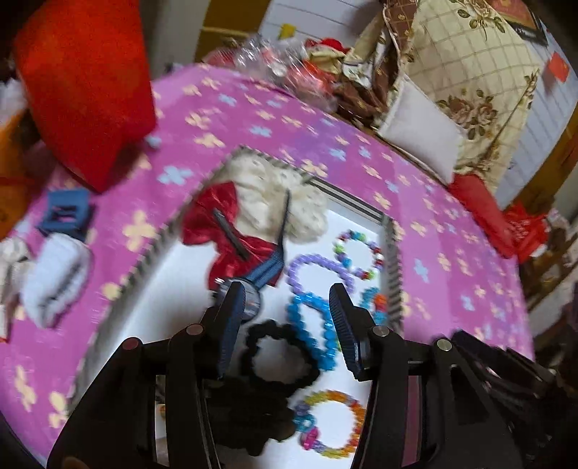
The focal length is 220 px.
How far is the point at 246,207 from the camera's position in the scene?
0.216 m

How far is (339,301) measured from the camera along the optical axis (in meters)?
0.096

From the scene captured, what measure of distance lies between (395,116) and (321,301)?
2.812 feet

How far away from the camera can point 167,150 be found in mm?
263

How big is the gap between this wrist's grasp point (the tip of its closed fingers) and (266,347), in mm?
67

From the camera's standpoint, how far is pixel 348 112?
2.334 feet

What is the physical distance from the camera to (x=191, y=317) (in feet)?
0.516

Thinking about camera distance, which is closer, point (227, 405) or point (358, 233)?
point (227, 405)

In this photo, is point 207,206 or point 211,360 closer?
point 211,360

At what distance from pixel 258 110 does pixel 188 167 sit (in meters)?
0.264

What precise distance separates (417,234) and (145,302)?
0.412 metres

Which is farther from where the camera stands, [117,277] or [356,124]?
[356,124]

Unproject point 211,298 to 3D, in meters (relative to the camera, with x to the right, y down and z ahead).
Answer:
(-0.062, 0.052, 0.173)

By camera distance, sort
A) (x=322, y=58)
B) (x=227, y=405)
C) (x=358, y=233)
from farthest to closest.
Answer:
(x=322, y=58) → (x=358, y=233) → (x=227, y=405)

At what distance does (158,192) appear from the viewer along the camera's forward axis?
8.60 inches

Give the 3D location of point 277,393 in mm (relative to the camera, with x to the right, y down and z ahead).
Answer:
(-6, 117, 135)

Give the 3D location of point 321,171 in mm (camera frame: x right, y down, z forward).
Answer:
(59, -106, 355)

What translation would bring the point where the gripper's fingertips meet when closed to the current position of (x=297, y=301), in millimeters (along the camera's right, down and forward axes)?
(11, 24, 65)

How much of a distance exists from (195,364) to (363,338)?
6.0cm

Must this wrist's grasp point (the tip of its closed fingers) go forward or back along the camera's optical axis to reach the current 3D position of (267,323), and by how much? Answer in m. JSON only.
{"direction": "forward", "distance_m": 0.042}

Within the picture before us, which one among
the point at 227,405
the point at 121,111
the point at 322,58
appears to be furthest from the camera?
the point at 322,58

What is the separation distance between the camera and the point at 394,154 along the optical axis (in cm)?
57.7

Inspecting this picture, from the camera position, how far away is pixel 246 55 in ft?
1.674

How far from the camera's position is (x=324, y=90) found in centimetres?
65.8

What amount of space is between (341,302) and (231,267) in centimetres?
11.6

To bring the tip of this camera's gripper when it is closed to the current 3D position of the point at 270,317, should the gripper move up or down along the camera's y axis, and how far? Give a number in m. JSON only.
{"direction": "down", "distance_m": 0.035}

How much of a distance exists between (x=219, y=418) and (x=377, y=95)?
3.214 feet
